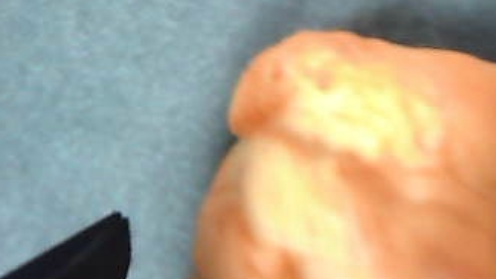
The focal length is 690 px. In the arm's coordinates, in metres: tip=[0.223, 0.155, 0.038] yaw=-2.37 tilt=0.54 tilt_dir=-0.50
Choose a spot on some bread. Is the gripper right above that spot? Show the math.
Bread: pixel (367, 238)
Going straight down, the gripper lands at: (353, 233)
Error right in the picture ≈ 0.006 m
Error up in the picture ≈ 0.001 m
Picture right, in the arm's axes = (cos(yaw), sin(yaw)) = (cos(-2.37), sin(-2.37)) = (-0.717, -0.697)
Picture up, in the arm's axes = (-sin(yaw), cos(yaw)) = (0.697, -0.717)
Move = error right * picture right + error up * picture up = 0.006 * (-0.717, -0.697) + 0.001 * (0.697, -0.717) = (-0.004, -0.005) m
New position = tip + move = (0.223, 0.155) + (-0.004, -0.005) = (0.219, 0.150) m
Length of the move = sqrt((-0.004)^2 + (-0.005)^2) = 0.006 m
Lined up (within 0.02 m)? 0.006 < 0.02, so yes
